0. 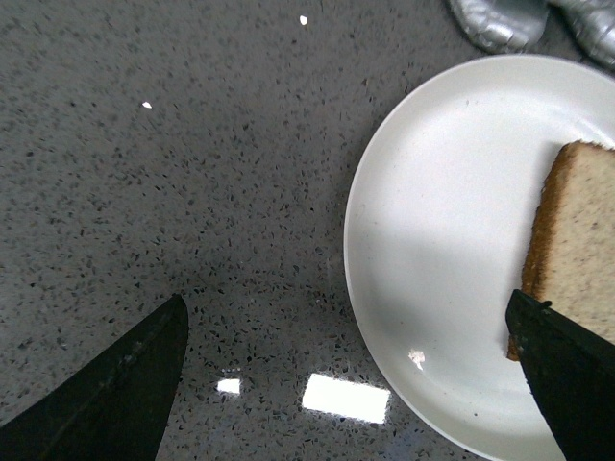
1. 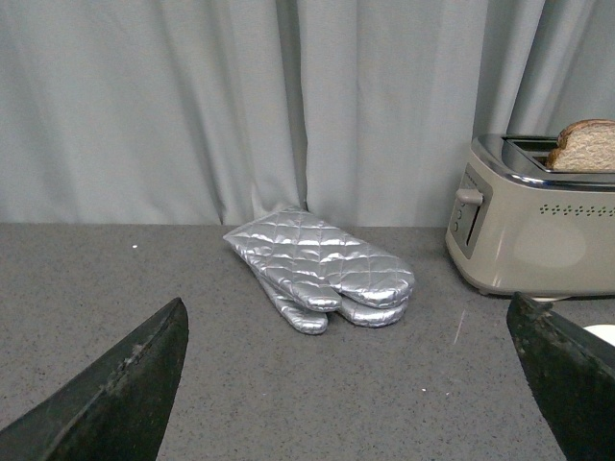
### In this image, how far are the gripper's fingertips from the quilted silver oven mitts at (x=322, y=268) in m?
0.431

